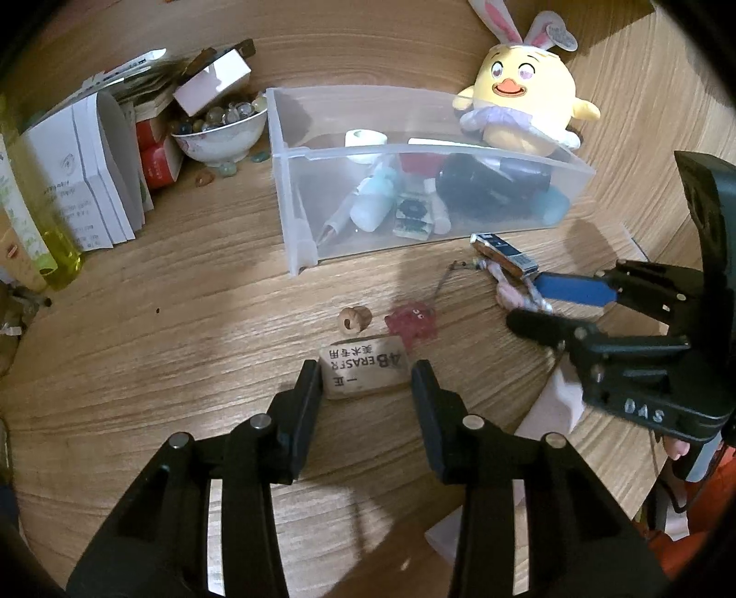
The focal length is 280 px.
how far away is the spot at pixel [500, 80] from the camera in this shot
25.3 cm
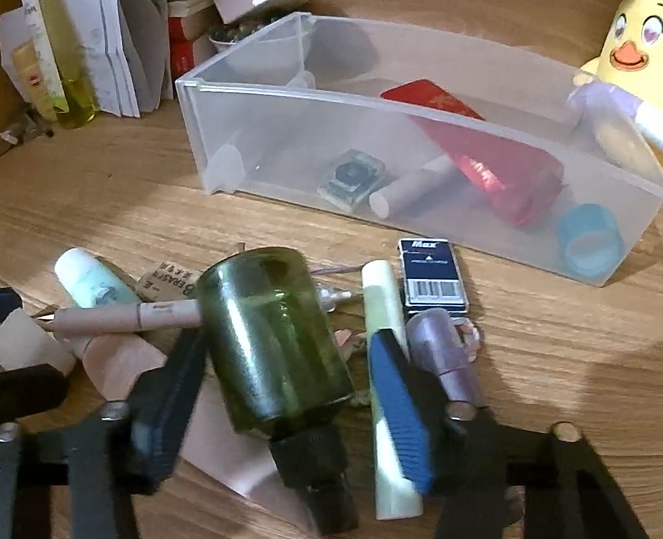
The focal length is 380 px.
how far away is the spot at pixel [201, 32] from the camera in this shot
29.6 cm
